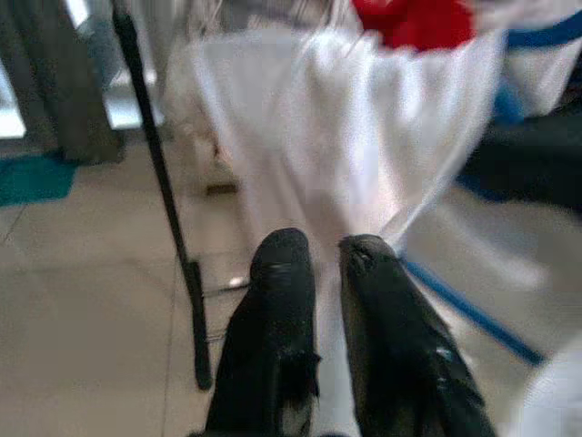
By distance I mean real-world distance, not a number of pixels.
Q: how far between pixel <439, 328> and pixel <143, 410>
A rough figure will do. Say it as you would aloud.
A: Ninety-three centimetres.
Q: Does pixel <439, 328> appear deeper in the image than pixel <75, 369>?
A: No.
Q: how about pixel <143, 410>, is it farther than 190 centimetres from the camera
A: No.
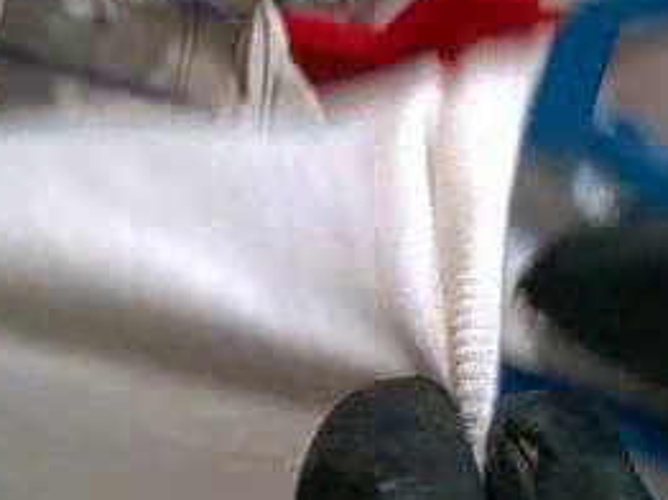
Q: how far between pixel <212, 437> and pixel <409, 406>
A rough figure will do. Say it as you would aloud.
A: Four centimetres.
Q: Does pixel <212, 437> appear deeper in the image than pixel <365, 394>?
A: Yes.
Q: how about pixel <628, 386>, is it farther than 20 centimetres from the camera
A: No.
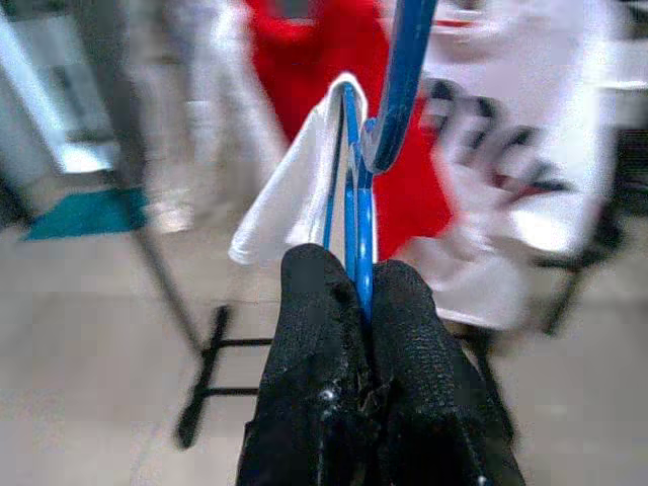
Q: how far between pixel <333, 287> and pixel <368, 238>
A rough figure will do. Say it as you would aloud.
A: Two centimetres.
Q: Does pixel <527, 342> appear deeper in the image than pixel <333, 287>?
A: Yes.
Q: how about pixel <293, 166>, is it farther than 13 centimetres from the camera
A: Yes.
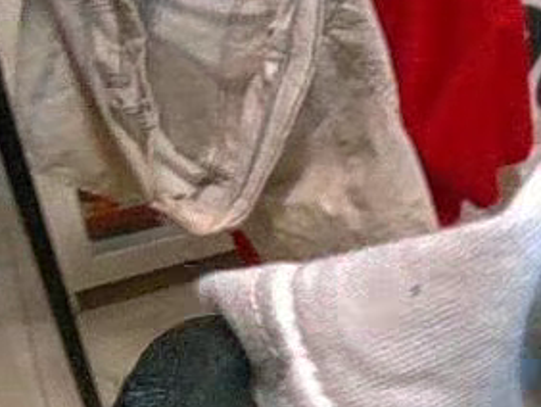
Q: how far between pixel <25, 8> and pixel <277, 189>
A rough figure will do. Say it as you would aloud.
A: Thirty-one centimetres.
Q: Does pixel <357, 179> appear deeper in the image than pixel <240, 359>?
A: Yes.
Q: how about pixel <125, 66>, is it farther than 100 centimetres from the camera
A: No.
